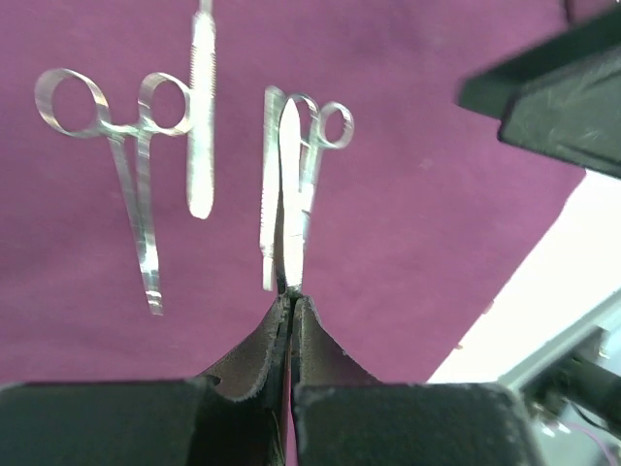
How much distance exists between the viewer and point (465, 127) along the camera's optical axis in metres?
0.307

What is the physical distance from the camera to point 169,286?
21.5 centimetres

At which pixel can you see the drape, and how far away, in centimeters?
[418,243], 31.6 centimeters

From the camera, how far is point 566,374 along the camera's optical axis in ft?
1.739

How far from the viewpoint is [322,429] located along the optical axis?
1.22 inches

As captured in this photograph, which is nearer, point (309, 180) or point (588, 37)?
point (588, 37)

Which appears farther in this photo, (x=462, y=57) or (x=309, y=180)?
(x=462, y=57)

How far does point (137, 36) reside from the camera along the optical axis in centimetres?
17.5

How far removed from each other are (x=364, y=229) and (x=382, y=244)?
0.078 feet

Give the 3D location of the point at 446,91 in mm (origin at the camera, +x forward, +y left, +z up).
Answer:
(286, -99, 110)

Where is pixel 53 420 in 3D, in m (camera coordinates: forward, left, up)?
(0.031, 0.022, -0.015)

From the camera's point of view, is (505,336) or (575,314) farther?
(575,314)

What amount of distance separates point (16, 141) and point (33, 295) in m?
0.073

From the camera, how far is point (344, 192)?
26.2cm

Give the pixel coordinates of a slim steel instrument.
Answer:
[290,194]

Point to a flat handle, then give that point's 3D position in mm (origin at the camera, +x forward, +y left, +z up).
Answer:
(202, 126), at (201, 61, 58)

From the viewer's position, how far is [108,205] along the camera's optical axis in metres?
0.188

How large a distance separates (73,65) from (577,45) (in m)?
0.214

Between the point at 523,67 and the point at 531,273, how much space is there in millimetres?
341

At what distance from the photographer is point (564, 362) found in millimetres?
535
